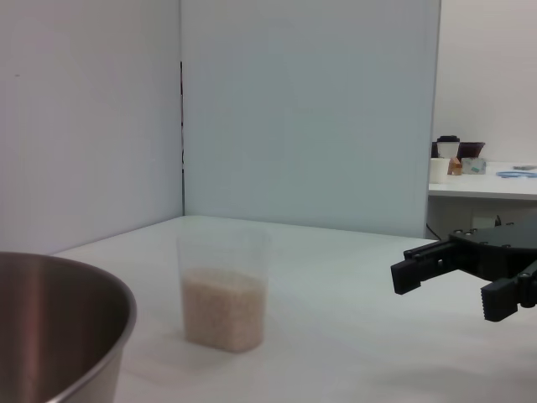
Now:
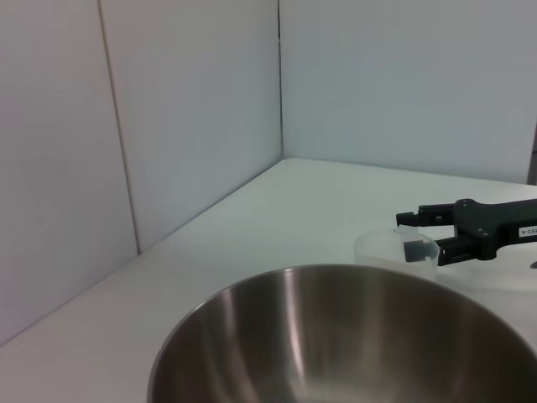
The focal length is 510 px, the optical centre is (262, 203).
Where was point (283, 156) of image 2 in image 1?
[183, 213]
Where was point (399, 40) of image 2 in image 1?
[294, 94]
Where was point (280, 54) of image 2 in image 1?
[182, 108]
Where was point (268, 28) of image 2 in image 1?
[168, 79]
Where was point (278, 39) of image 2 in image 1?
[181, 93]
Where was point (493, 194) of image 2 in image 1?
[386, 243]
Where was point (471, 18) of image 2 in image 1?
[358, 71]
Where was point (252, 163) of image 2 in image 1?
[141, 211]
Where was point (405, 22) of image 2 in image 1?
[298, 76]
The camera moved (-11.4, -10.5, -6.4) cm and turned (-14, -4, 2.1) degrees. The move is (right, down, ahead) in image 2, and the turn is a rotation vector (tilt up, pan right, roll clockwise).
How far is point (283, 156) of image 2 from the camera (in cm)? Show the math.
Same point in image 1: (183, 213)
Lens distortion: small
With the camera's turn undone = (183, 213) rotated by (14, 4, -2.1) degrees = (216, 89)
Disparity in x = 216 - 283 = -67 px
Pixels from centre = 216 - 262 = -46 px
Depth = (focal length · move right - pixels from centre · move ahead) / disparity = (510 · (-11.4) - (-46) · (-6.4)) / (-67) = (-5814 - 294.4) / (-67) = -6108.4 / (-67) = 91.2 cm
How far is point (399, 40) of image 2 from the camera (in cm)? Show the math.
Same point in image 1: (294, 94)
Lens distortion: small
With the camera's turn undone = (294, 94) rotated by (14, 4, -2.1) degrees = (328, -50)
Disparity in y = -50 - 40 = -90 px
Pixels from centre = -50 - 203 = -253 px
Depth = (focal length · move down - pixels from centre · move ahead) / disparity = (510 · (-10.5) - (-253) · (-6.4)) / (-90) = (-5355 - 1619.2) / (-90) = -6974.2 / (-90) = 77.5 cm
